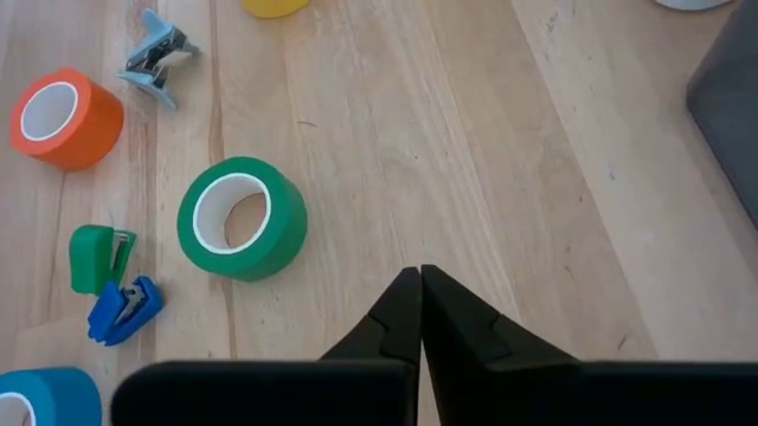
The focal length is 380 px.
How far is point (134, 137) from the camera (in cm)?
25.2
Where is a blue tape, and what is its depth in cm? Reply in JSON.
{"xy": [56, 391], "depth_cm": 18.7}
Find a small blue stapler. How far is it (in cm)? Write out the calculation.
Position in the image: (146, 72)
Edge pixels: (146, 91), (172, 25)
Apparent size = √((172 − 146)² + (91 − 25)²) = 71 px
Actual size ≈ 4.5 cm
Depth = focal length × actual size / apparent size = 380 × 4.5 / 71 = 24.1 cm
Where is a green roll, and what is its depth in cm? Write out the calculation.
Position in the image: (243, 176)
Edge pixels: (183, 201), (305, 236)
Apparent size = √((305 − 183)² + (236 − 201)²) = 127 px
Actual size ≈ 6.5 cm
Depth = focal length × actual size / apparent size = 380 × 6.5 / 127 = 19.4 cm
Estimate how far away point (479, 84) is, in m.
0.210
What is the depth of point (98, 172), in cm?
25.0
